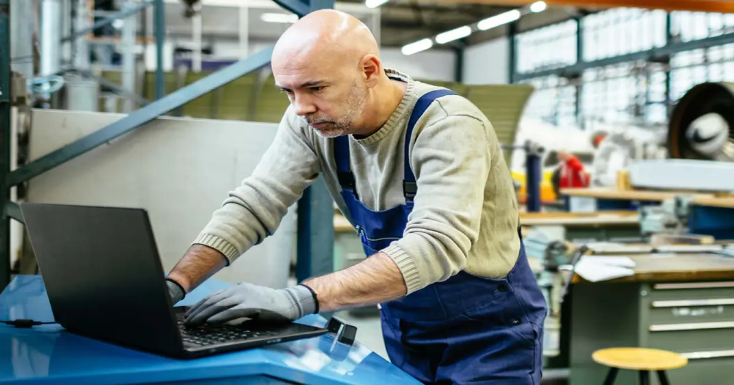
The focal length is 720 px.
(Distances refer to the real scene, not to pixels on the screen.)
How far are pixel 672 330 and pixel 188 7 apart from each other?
6126 mm

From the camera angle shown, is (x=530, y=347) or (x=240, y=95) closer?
(x=530, y=347)

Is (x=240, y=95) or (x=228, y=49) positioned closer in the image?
(x=240, y=95)

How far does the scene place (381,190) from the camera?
1361 millimetres

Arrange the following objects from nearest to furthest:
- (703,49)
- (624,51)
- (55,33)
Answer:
(55,33) → (703,49) → (624,51)

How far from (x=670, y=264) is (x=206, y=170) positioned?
6.14 feet

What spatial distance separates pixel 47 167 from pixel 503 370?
121 centimetres

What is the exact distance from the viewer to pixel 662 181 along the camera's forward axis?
3.90 metres

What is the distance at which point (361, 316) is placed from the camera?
15.5 feet

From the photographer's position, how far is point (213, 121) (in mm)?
1933

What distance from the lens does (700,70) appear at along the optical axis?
10.9m

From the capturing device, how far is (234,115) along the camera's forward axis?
657 cm

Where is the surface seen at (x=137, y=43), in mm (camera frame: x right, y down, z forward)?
(-2950, -1926, 9234)

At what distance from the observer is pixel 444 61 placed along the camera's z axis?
18.1 metres

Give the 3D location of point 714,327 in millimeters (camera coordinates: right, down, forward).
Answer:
(1329, 515, 2740)

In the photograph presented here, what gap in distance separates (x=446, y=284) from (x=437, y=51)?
56.6ft

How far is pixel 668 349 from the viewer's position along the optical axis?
8.89 ft

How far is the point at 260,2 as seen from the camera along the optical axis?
9.59 m

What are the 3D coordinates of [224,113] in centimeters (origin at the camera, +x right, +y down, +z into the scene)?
(-130, -73, 657)

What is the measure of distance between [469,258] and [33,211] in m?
0.73

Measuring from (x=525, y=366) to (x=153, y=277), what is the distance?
30.6 inches

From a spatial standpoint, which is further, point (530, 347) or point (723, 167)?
point (723, 167)

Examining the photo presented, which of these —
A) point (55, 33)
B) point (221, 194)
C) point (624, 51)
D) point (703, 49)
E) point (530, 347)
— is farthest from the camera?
point (624, 51)
